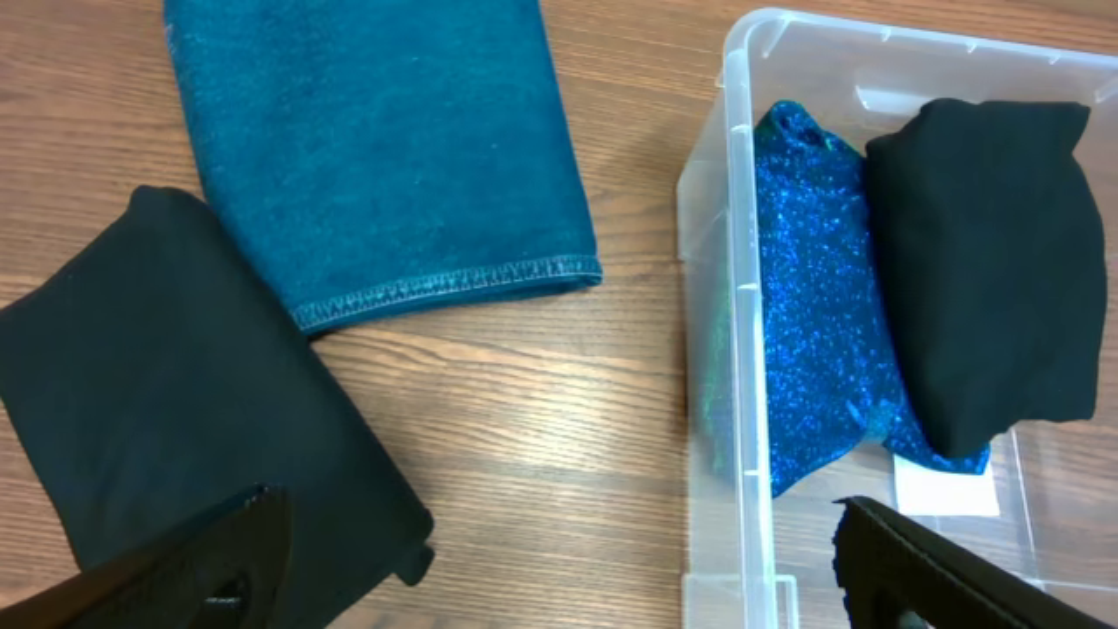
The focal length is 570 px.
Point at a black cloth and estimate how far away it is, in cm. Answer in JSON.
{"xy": [177, 400], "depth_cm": 28.3}
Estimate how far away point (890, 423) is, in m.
0.33
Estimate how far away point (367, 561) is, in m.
0.29
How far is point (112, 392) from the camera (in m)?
0.28
